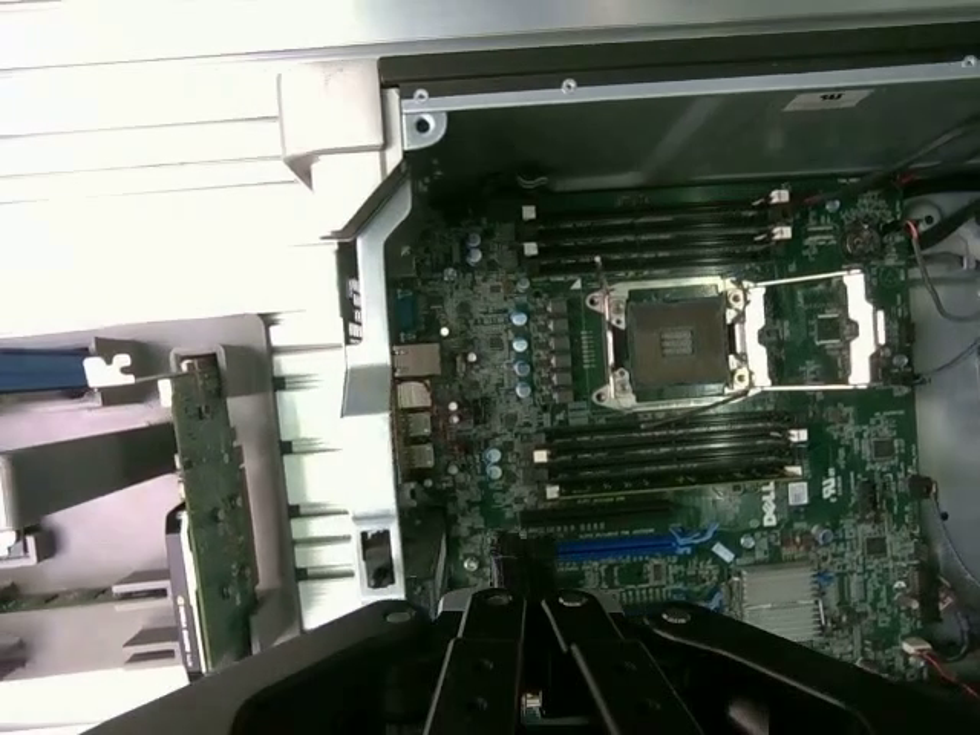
Question: width check, the processor chip at (679,337) vs 3.9 cm: is it wider
Answer: Yes.

